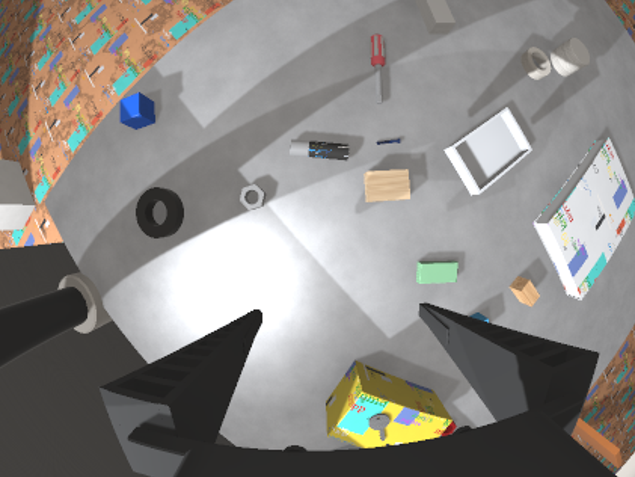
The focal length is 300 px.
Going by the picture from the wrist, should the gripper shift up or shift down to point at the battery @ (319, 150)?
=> up
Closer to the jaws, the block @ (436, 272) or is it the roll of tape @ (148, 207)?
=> the block
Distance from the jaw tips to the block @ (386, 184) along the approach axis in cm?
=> about 15.6 cm
